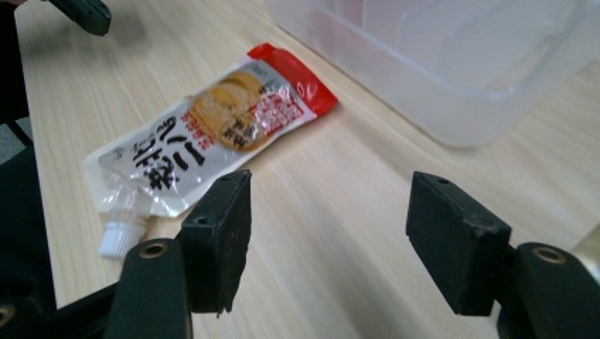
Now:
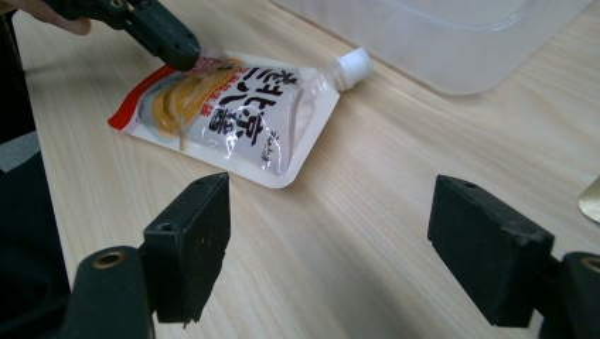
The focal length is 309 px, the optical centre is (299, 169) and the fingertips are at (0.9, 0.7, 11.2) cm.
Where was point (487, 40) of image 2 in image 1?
[486, 106]
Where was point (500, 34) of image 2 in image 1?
[497, 102]
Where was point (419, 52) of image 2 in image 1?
[420, 103]
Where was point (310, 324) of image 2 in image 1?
out of view
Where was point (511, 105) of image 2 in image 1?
[504, 160]
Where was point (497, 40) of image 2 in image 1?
[495, 107]
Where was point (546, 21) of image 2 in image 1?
[542, 84]
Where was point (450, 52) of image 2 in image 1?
[450, 110]
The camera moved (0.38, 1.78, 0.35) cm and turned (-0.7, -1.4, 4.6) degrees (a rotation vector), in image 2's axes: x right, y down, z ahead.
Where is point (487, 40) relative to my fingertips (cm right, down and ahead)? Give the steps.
In image 1: (486, 106)
Lens distortion: small
With the camera's turn undone = (486, 106) rotated by (0.7, 1.4, -4.6) degrees = (491, 86)
Parallax in y = 86 - 40 = 46 px
Pixels from centre = 86 - 169 = -83 px
Depth = (focal length * move down - pixels from centre * move ahead) / parallax = (309 * 1.78 - (-83) * 0.35) / 46 = (550.02 - (-29.05)) / 46 = 579.07 / 46 = 12.6 cm
Right of the camera = (x - centre x) * depth / focal length = (487 - 299) * 12.6 / 309 = 7.7 cm
Down from the camera = (y - centre y) * depth / focal length = (40 - 169) * 12.6 / 309 = -5.3 cm
Offset = (right, down, depth) - fingertips = (7.7, -5.3, 12.6) - (0.9, 0.7, 11.2) = (6.8, -6.0, 1.4) cm
Would closing now pinch that exact spot? no
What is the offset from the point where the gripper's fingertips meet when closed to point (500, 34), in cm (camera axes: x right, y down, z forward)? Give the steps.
In image 1: (497, 102)
Lens distortion: small
With the camera's turn undone = (497, 102) rotated by (0.7, 1.4, -4.6) degrees = (502, 81)
Parallax in y = 81 - 34 = 47 px
Pixels from centre = 81 - 169 = -88 px
Depth = (focal length * move down - pixels from centre * move ahead) / parallax = (309 * 1.78 - (-88) * 0.35) / 47 = (550.02 - (-30.8)) / 47 = 580.82 / 47 = 12.4 cm
Right of the camera: about 8.2 cm
Down from the camera: about -5.5 cm
Offset = (right, down, depth) - fingertips = (8.2, -5.5, 12.4) - (0.9, 0.7, 11.2) = (7.3, -6.2, 1.2) cm
Would closing now pinch that exact spot? no
